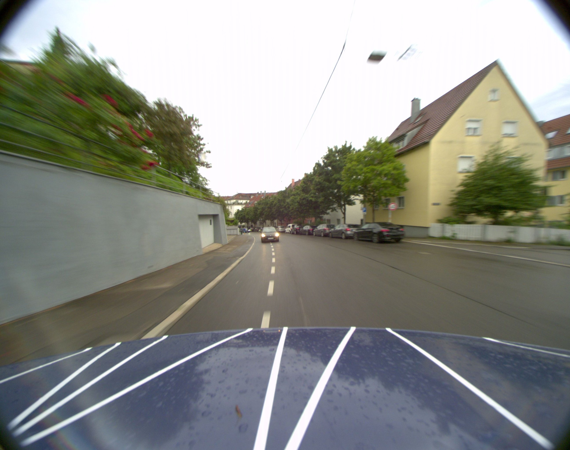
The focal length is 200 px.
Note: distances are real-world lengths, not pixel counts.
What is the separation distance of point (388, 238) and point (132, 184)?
13250 millimetres

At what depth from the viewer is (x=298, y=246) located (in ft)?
48.5

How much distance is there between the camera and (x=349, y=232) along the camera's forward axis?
1786 centimetres

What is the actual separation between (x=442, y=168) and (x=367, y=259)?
40.6 ft

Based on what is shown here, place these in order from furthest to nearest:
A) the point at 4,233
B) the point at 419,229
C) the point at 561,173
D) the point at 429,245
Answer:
1. the point at 561,173
2. the point at 419,229
3. the point at 429,245
4. the point at 4,233

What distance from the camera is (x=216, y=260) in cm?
974

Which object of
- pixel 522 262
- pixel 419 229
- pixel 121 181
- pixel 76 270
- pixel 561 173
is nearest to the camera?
pixel 76 270

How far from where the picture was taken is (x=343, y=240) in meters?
18.0

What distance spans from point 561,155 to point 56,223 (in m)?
39.9

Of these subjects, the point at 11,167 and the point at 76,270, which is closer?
the point at 11,167

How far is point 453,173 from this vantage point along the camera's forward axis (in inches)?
607

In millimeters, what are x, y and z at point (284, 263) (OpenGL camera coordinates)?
(-61, -1567, -8671)

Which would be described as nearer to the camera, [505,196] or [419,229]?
[505,196]

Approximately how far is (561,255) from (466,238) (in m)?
4.07

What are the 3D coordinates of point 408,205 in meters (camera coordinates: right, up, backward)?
(10.77, 1.87, -17.63)

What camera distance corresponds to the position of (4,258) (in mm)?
3151

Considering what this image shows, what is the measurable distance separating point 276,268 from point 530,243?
17104 millimetres

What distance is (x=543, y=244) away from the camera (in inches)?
505

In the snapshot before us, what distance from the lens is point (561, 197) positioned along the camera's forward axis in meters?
21.7

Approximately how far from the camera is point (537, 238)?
13.0 m

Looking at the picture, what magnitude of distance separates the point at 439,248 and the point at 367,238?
4398 mm

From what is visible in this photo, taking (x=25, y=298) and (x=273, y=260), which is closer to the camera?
(x=25, y=298)

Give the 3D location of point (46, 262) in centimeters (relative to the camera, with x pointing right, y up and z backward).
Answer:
(-442, -65, -370)
